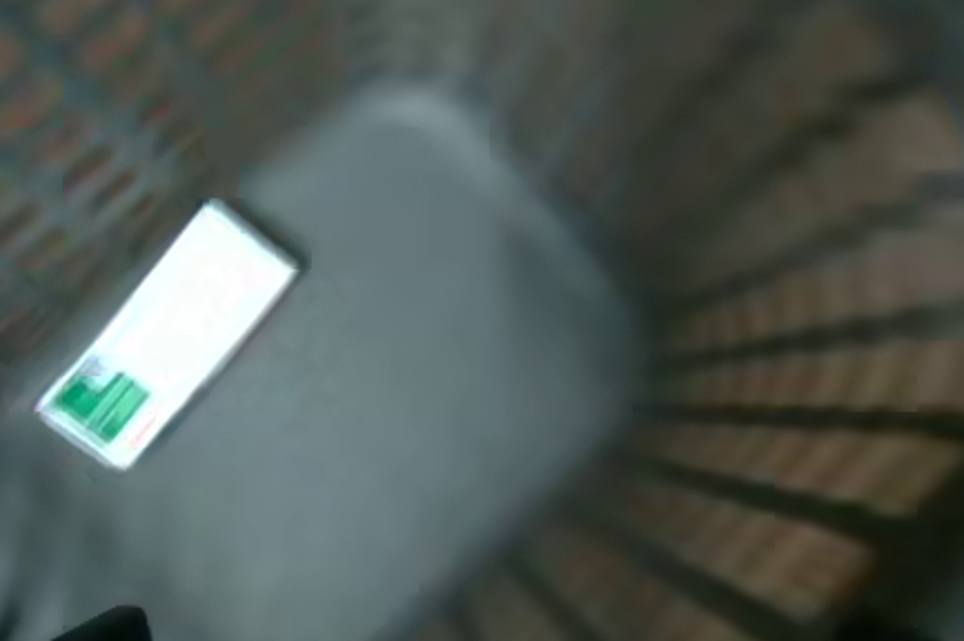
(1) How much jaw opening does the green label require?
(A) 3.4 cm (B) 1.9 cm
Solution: (A) 3.4 cm
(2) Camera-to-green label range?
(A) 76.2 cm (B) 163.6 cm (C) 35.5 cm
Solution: (C) 35.5 cm
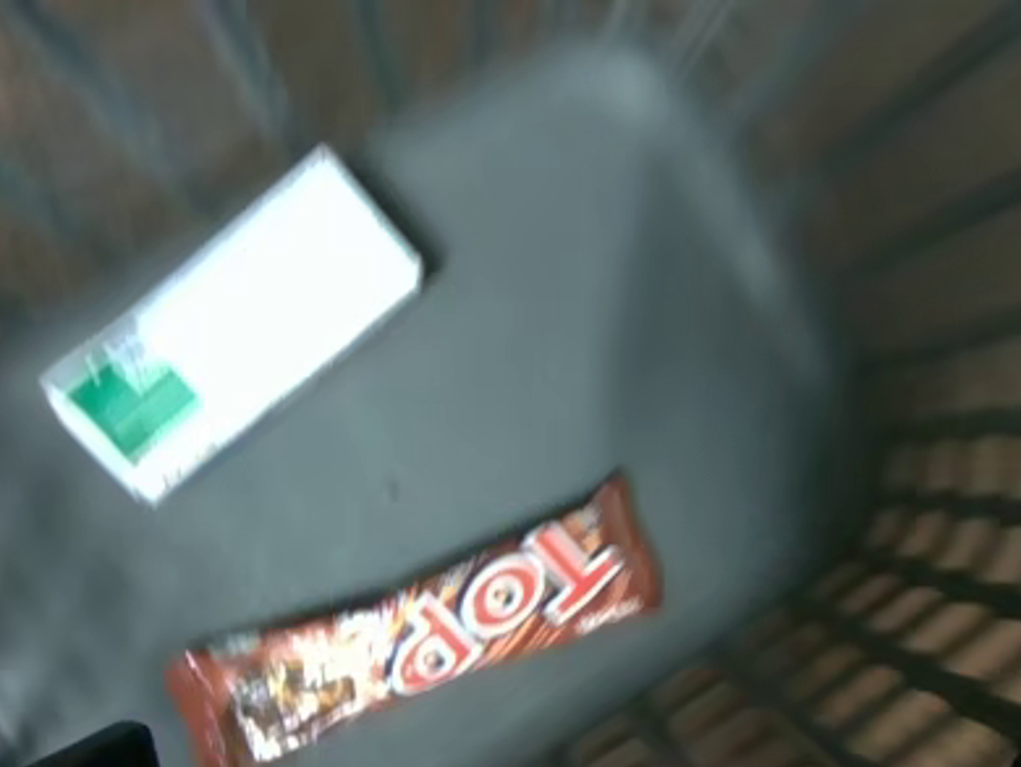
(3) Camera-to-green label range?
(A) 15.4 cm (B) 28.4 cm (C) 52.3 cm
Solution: (B) 28.4 cm
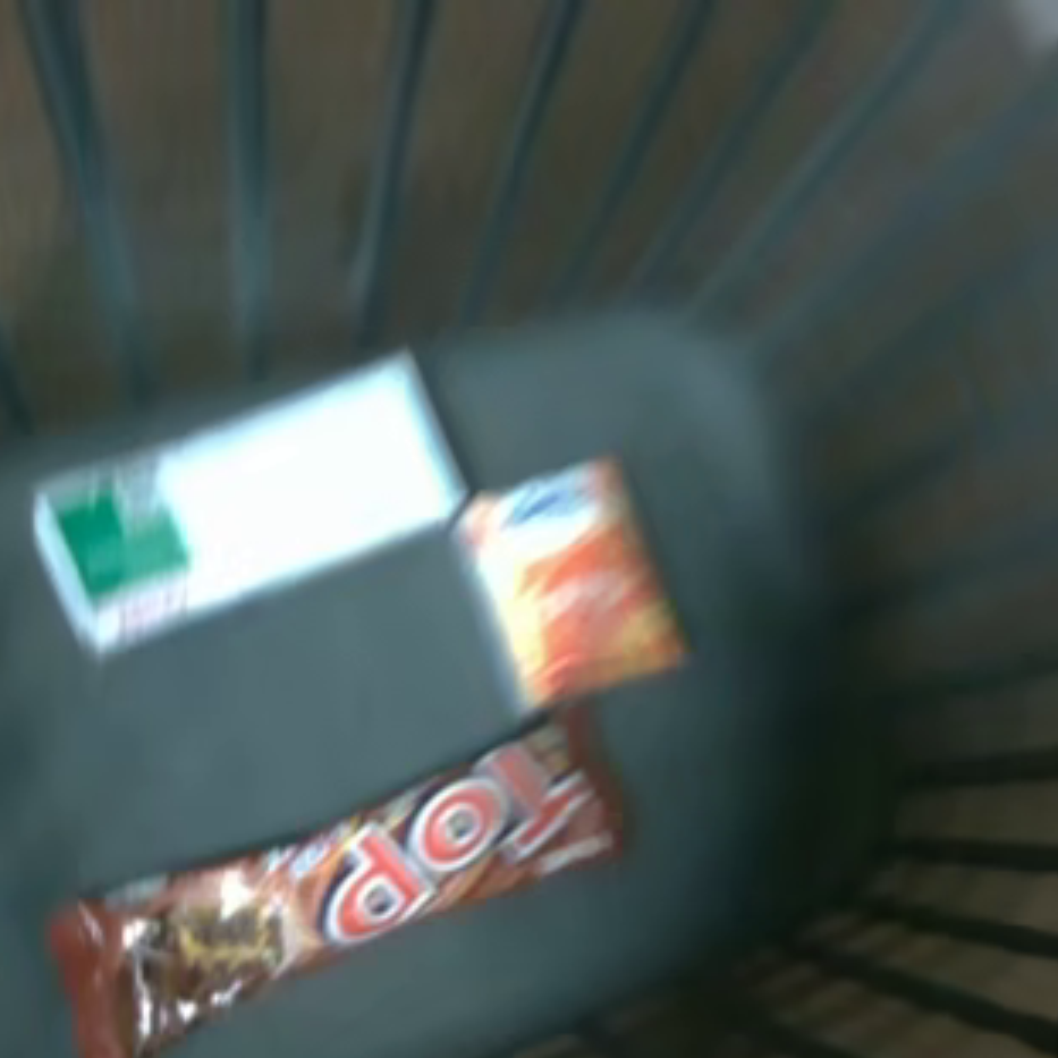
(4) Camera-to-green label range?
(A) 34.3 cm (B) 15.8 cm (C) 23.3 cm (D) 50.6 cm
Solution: (A) 34.3 cm
